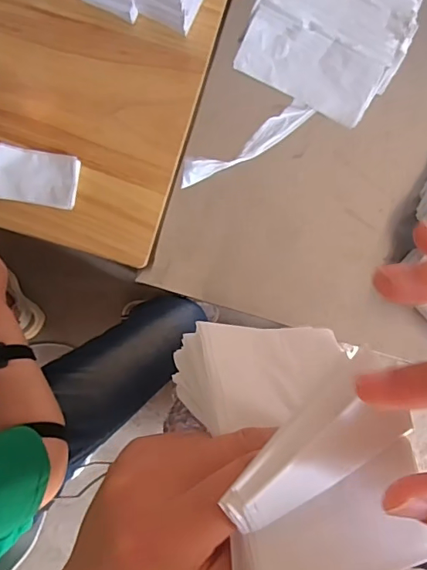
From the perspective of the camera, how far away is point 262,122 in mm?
931

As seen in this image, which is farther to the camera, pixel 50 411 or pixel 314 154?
pixel 314 154

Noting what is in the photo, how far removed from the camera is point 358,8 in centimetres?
90.1

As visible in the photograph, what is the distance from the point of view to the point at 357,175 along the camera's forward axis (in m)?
0.932

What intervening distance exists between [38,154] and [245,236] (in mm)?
385

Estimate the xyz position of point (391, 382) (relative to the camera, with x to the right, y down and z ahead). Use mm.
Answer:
(54, 30, 136)

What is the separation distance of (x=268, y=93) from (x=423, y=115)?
33.4 centimetres

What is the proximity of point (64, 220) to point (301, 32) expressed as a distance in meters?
0.553

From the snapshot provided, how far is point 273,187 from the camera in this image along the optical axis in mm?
938

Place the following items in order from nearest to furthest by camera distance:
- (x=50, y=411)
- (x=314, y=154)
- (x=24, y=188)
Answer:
(x=50, y=411), (x=24, y=188), (x=314, y=154)

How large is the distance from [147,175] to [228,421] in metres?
0.730

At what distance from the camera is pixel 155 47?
89.8 centimetres

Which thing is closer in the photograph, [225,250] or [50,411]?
[50,411]

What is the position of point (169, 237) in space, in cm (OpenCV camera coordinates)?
(-7.9, -8.8, 91.5)

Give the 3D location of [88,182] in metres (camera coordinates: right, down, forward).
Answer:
(-0.208, -0.172, 0.850)

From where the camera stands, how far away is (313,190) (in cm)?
93.1

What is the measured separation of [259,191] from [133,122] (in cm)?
25.9

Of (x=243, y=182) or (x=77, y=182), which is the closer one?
(x=77, y=182)

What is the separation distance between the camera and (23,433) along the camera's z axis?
560 millimetres

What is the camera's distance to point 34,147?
0.853 m

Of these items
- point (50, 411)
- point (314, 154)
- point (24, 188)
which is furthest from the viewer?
point (314, 154)

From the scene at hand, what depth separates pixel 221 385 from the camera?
201 mm

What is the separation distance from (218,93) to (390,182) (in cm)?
38.4
